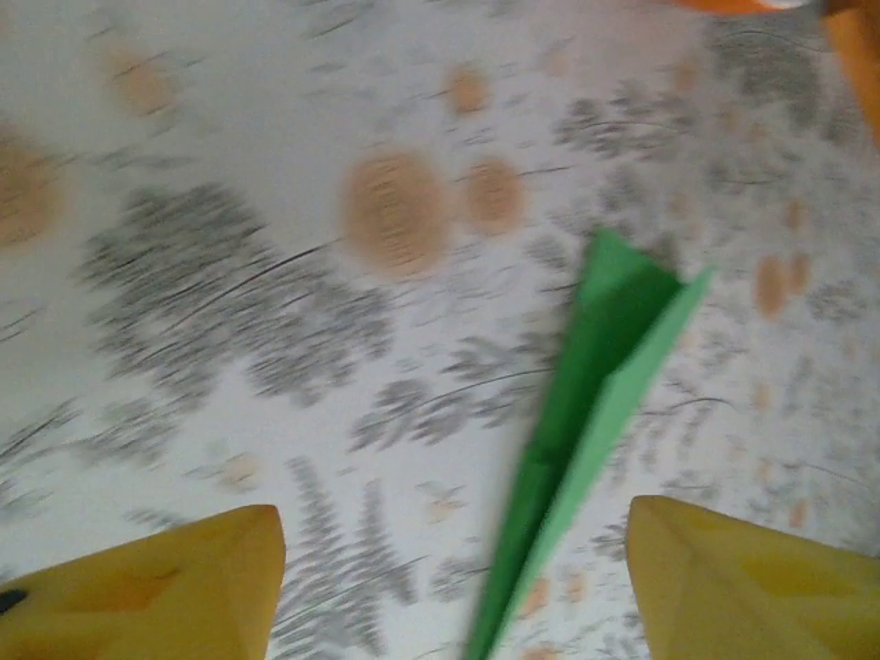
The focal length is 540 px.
How far is the plane at column 594, row 392 laterally from where the fingertips are?

Right: 62 mm

Determine the axial distance between the fingertips and the plane at column 594, row 392.

124 mm

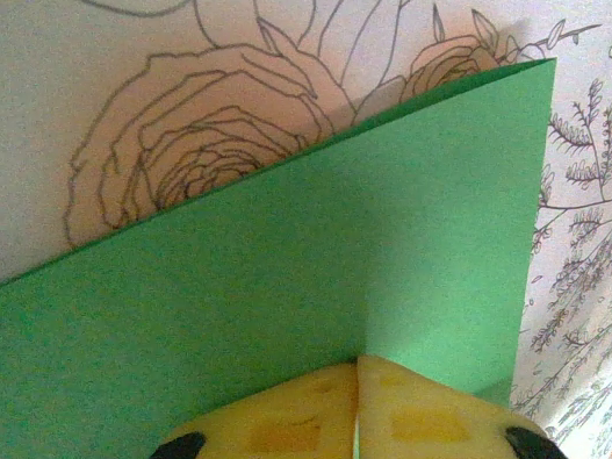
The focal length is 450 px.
How far is the green sheet at column 319, row 262 laterally from where the fingertips are?

Left: 6 mm

